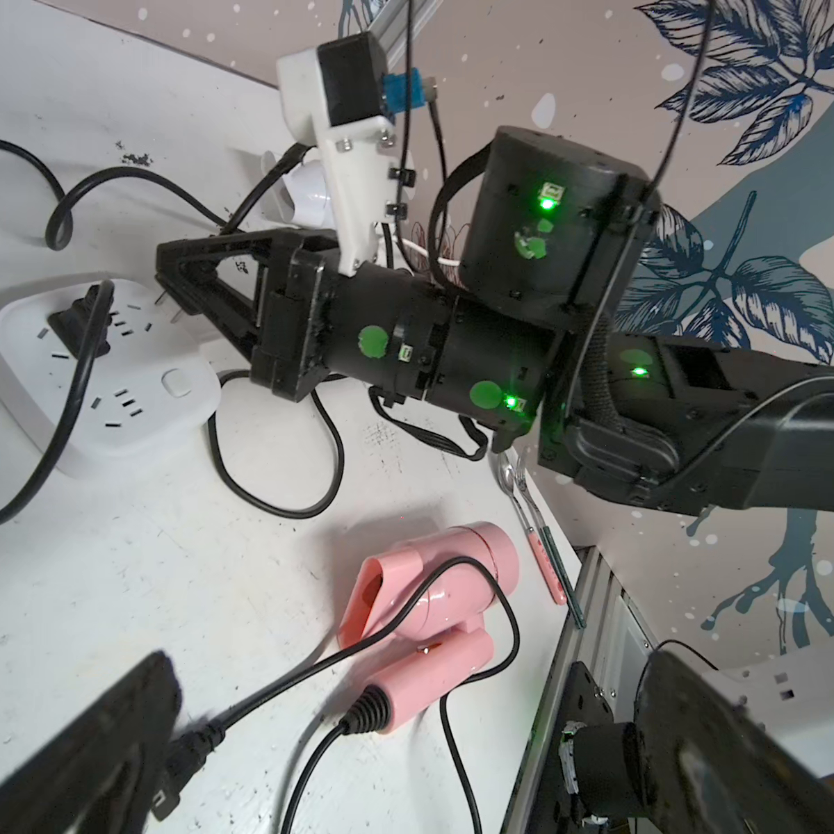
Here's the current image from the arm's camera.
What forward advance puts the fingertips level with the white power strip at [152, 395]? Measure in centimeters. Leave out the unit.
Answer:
18
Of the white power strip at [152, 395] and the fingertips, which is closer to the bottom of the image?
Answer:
The fingertips.
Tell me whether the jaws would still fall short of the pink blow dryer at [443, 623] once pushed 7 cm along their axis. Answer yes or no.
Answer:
Yes.
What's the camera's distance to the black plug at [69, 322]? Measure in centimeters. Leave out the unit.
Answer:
24
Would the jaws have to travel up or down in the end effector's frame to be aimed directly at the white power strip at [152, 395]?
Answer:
down
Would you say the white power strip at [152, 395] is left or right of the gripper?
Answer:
left
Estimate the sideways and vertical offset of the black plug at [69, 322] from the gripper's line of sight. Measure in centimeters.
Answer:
left: 17 / up: 2
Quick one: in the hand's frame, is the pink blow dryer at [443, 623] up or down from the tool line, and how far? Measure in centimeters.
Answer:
down: 19
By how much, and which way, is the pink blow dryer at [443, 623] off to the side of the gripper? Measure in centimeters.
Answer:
right: 3
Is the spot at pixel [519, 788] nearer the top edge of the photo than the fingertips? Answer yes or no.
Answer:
No.
